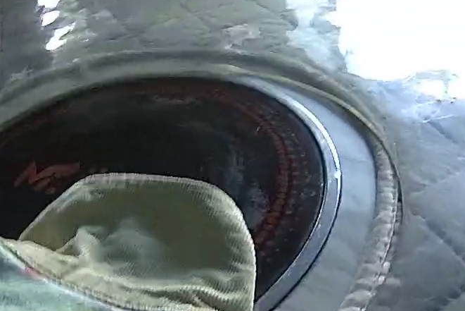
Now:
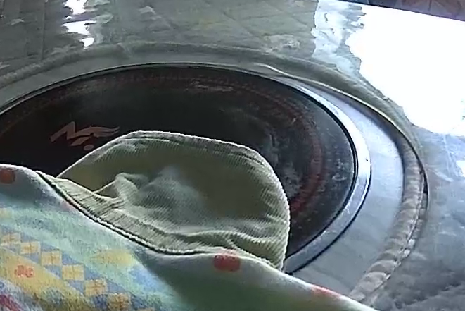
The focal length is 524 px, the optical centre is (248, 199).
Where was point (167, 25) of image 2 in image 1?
[124, 29]
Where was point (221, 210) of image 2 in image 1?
[185, 260]
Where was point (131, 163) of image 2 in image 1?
[90, 215]
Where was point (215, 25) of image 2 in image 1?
[172, 22]
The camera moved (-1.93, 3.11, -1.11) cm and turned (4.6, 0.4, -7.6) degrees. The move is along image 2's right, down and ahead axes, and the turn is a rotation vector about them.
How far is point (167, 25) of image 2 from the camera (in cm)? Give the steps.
Same point in image 1: (124, 29)
Lens distortion: too large to triangulate
Estimated depth ≈ 44.5 cm
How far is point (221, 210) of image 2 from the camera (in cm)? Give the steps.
Same point in image 1: (185, 260)
Lens distortion: small
With the camera's turn undone = (185, 260) rotated by (-4.6, -0.4, 7.6) degrees = (170, 294)
Parallax in y = 294 - 210 = 84 px
Pixels from centre = 294 - 199 = 95 px
Depth = (focal length * move down - pixels from centre * move ahead) / parallax = (524 * 3.11 - 95 * (-1.11)) / 84 = (1629.64 - (-105.45)) / 84 = 1735.09 / 84 = 20.7 cm
